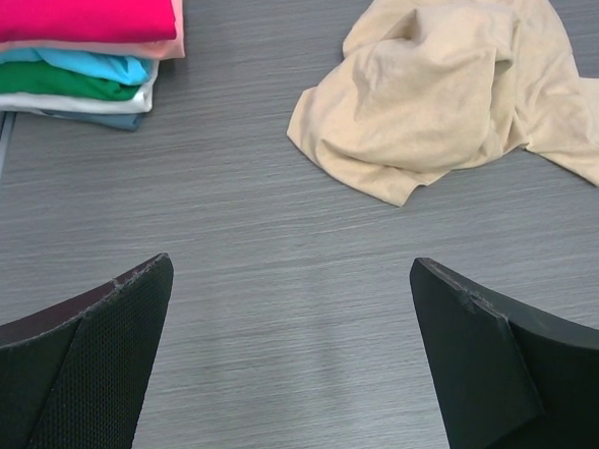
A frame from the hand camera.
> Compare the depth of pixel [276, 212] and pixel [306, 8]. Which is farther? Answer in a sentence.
Pixel [306, 8] is the more distant one.
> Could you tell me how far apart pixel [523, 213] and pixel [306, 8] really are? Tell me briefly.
Close to 15.7 in.
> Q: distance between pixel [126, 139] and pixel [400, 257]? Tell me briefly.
Looks like 13.8 in.
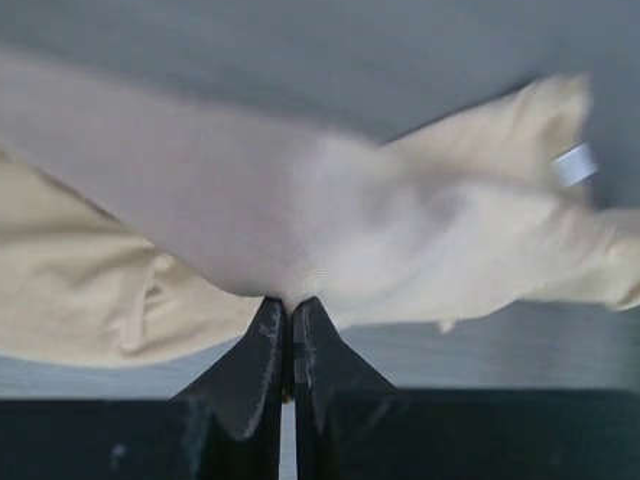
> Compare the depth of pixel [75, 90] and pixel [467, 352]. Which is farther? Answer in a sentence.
Pixel [467, 352] is the more distant one.
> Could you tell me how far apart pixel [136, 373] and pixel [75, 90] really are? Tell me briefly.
Close to 7.1 in.
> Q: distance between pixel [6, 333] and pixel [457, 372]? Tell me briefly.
Looks like 13.7 in.
